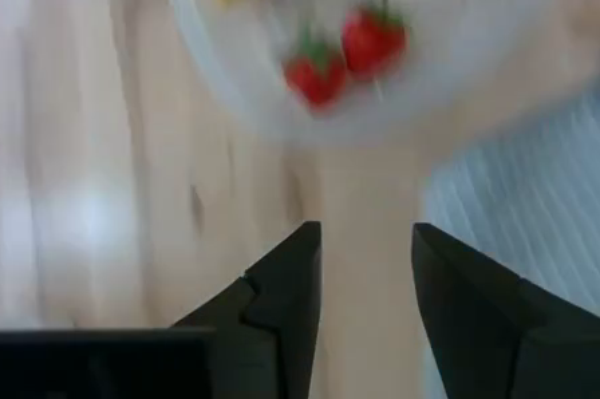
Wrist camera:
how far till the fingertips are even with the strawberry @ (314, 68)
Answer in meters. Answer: About 0.152 m along the axis.
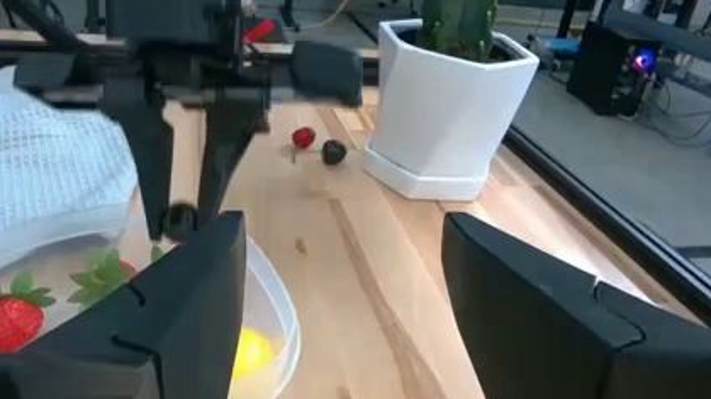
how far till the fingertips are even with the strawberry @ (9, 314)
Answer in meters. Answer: About 0.138 m along the axis.
